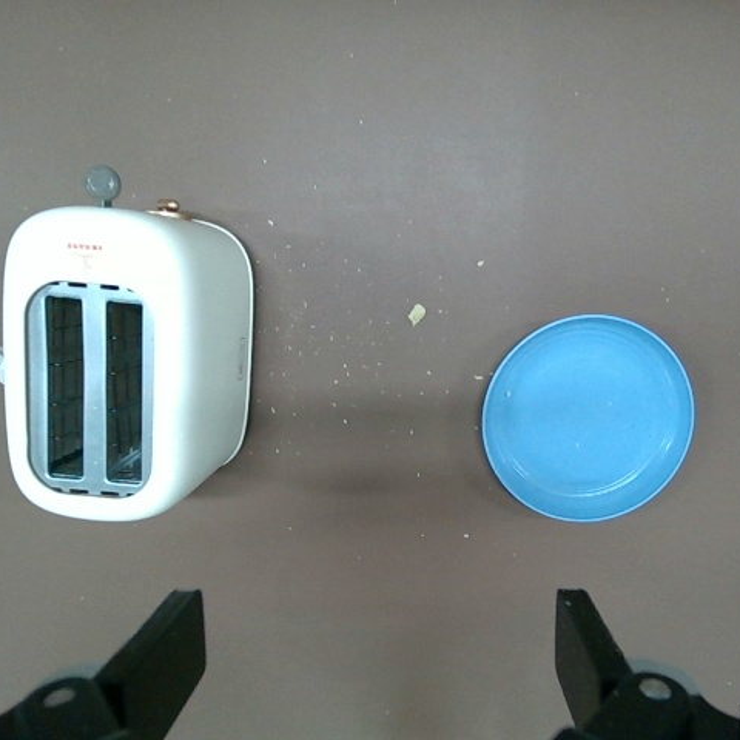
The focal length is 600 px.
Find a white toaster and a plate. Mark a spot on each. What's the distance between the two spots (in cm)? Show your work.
White toaster: at (125, 373), depth ≈ 43.4 cm
Plate: at (588, 404), depth ≈ 56.7 cm
Offset in the image plane ≈ 37.6 cm
Depth offset = 56.7 - 43.4 = 13.3 cm
Distance = √(offset in the image plane² + depth offset²) = √(37.6² + 13.3²) = 39.9 cm
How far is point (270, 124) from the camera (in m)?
0.529
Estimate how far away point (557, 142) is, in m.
0.533
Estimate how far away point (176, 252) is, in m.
0.397
